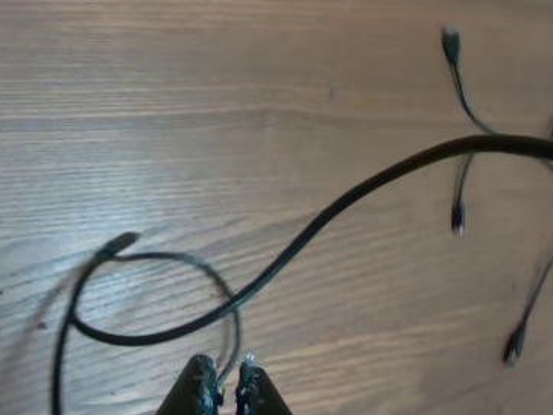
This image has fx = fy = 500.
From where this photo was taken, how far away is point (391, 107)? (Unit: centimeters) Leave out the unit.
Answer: 54.4
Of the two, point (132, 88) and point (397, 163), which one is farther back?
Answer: point (397, 163)
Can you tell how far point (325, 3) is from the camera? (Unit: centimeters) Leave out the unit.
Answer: 53.7
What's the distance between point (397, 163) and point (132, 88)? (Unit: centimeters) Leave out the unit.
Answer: 27.8
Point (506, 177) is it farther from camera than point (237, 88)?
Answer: yes
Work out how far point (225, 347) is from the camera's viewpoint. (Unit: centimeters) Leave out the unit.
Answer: 39.5
